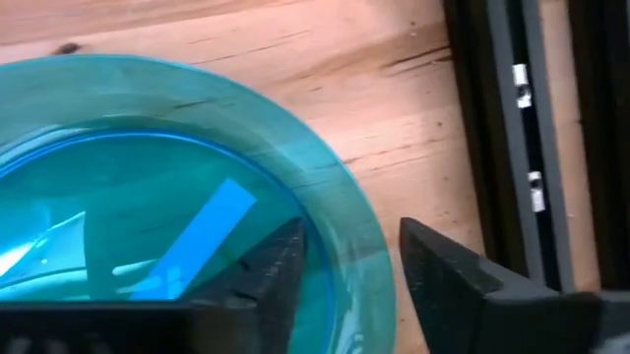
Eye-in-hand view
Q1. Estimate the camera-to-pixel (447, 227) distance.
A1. 4.8 inches.

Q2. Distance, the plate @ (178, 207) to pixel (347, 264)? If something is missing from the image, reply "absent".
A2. 2.4 inches.

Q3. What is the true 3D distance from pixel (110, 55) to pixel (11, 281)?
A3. 2.9 inches.

